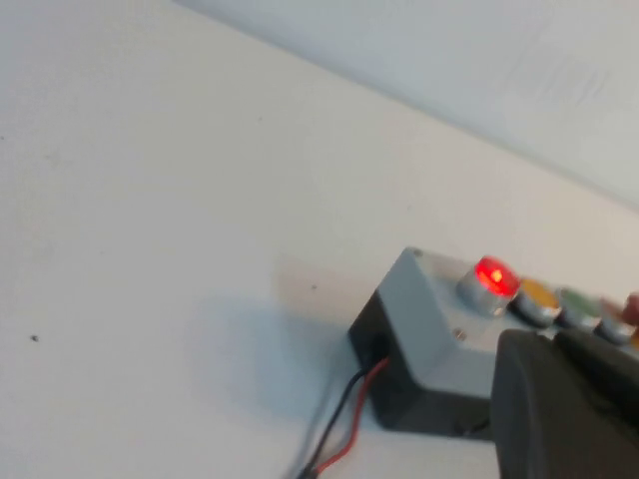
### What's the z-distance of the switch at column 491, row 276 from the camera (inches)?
Around 12.0 in.

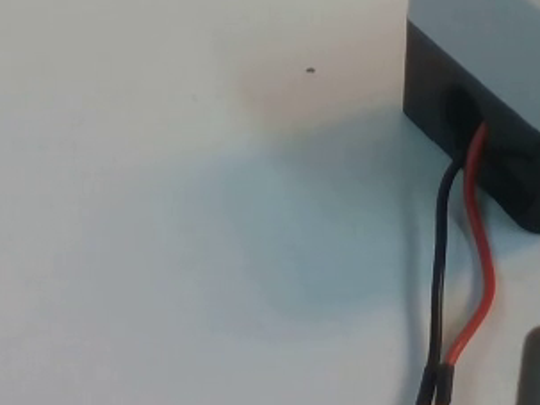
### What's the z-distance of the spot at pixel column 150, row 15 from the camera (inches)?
Around 15.7 in.

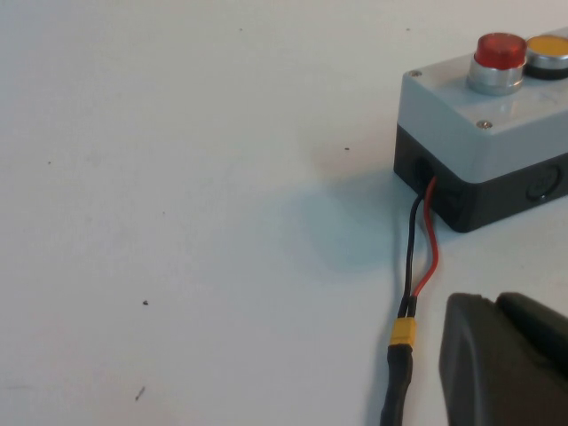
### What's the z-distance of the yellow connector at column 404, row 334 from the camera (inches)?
Around 9.6 in.

